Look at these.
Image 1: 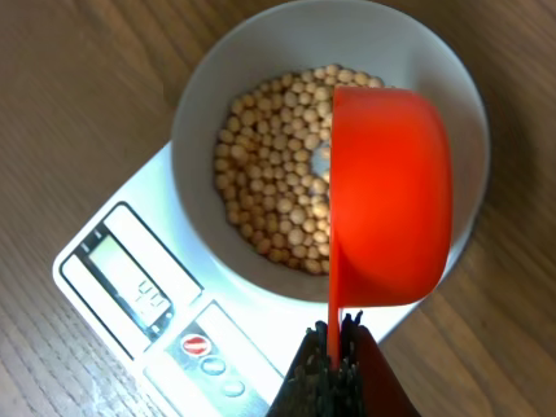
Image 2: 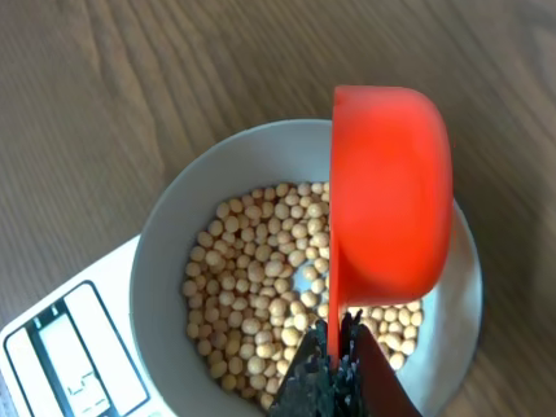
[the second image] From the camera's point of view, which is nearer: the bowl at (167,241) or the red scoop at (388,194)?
The red scoop.
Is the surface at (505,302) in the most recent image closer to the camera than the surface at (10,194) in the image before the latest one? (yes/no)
Yes.
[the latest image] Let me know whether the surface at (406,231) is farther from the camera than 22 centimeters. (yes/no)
No.
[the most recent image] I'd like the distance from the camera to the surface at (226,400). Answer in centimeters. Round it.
Around 16 centimeters.
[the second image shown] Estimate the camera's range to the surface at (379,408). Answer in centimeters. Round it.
Around 6 centimeters.
